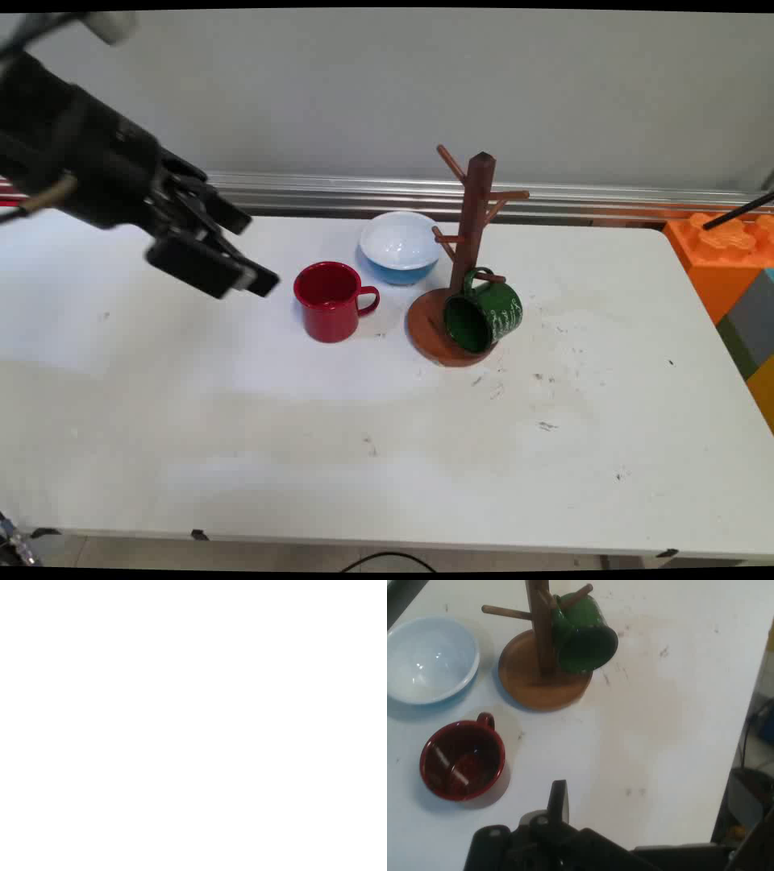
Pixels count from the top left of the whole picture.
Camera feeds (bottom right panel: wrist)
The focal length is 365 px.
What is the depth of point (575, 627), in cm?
46.7
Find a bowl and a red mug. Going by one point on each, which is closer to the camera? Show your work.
Bowl: pixel (428, 660), depth ≈ 57.1 cm
Red mug: pixel (462, 761), depth ≈ 51.8 cm
Comparison: 51.8 < 57.1
Closer to the camera: red mug
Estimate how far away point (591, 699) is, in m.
0.575
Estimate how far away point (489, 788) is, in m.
0.435
